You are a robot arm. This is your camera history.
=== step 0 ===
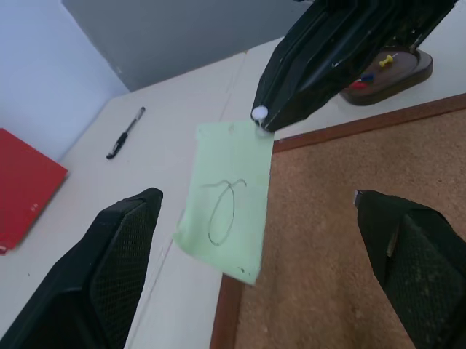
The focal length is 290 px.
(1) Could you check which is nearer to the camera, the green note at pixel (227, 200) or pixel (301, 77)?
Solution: pixel (301, 77)
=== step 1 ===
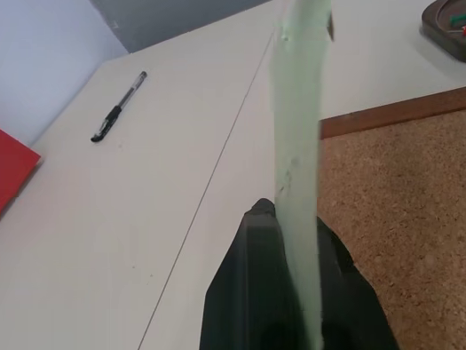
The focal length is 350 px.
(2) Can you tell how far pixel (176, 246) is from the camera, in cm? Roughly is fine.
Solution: 24
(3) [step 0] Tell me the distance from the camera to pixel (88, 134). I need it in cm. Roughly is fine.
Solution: 64
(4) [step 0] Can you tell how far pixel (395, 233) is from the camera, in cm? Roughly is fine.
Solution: 8
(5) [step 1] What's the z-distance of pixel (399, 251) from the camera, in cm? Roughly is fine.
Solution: 15
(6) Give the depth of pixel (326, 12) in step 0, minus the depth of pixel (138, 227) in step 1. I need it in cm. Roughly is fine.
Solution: -16
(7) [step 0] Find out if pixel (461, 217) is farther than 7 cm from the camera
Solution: Yes
